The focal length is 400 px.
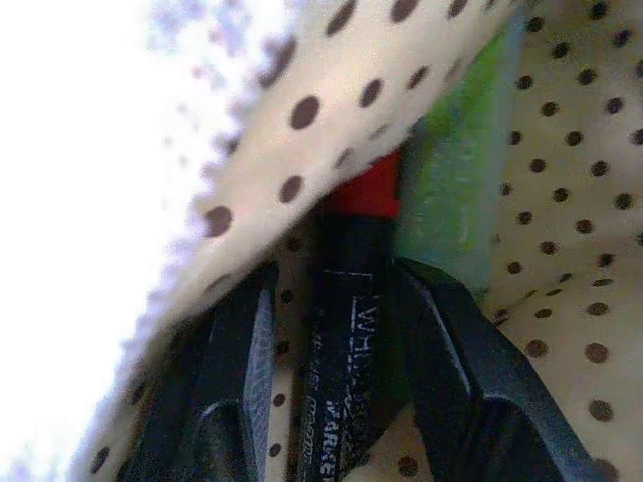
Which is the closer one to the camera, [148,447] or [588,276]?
[148,447]

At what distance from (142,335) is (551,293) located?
0.309 feet

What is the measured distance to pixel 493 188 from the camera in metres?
0.10

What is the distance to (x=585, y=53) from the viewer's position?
0.322 ft

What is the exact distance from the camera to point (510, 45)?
9.8 centimetres

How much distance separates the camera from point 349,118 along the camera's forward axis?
2.57 inches

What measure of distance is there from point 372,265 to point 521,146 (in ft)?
0.17

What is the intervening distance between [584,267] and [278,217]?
0.08m

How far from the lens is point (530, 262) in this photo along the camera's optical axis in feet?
0.34

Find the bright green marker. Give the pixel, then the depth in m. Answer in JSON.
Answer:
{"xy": [457, 191], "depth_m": 0.100}

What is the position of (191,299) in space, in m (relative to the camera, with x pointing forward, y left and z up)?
(0.069, 0.022, -0.010)

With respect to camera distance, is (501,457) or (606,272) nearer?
(501,457)

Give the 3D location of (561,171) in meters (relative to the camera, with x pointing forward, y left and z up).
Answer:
(0.101, -0.063, 0.018)

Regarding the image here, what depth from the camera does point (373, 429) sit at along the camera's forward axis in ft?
0.34

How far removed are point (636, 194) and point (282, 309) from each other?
92 mm

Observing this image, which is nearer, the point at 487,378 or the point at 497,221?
the point at 487,378

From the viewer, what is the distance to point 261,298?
7.7 cm

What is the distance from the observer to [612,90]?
3.78 inches
